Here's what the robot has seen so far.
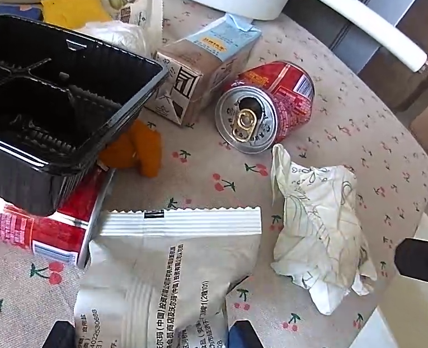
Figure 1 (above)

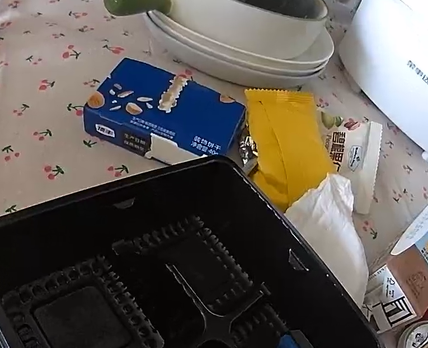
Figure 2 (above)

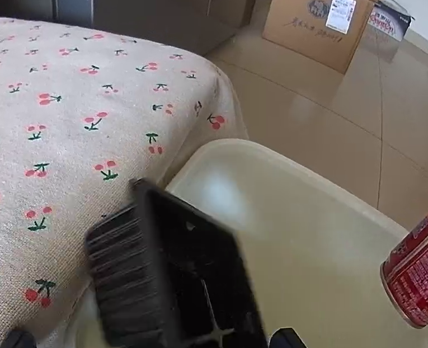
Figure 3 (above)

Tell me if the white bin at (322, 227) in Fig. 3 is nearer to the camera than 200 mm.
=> no
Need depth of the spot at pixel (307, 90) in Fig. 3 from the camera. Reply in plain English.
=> From where the picture was taken, the spot at pixel (307, 90) in Fig. 3 is about 941 mm away.
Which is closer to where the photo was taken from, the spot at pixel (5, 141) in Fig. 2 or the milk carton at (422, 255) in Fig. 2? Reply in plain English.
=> Between the spot at pixel (5, 141) in Fig. 2 and the milk carton at (422, 255) in Fig. 2, the one more in the foreground is the milk carton at (422, 255) in Fig. 2.
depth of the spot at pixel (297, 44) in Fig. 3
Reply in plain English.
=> The spot at pixel (297, 44) in Fig. 3 appears at a camera distance of 1163 mm.
